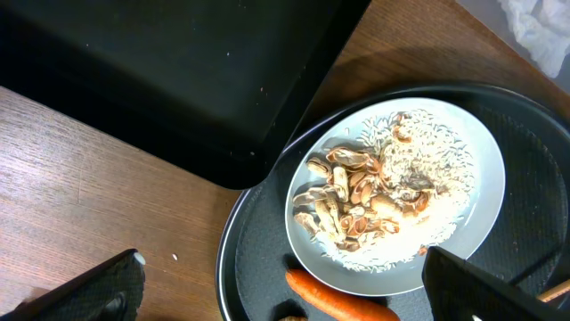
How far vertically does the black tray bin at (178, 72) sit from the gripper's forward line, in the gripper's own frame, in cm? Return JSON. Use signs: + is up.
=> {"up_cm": 3.7}
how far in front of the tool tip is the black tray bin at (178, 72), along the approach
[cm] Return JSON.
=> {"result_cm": 14.8}
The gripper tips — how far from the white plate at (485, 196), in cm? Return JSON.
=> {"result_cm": 23.9}
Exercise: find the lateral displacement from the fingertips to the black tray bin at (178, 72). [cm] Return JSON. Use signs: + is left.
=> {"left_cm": 7.8}
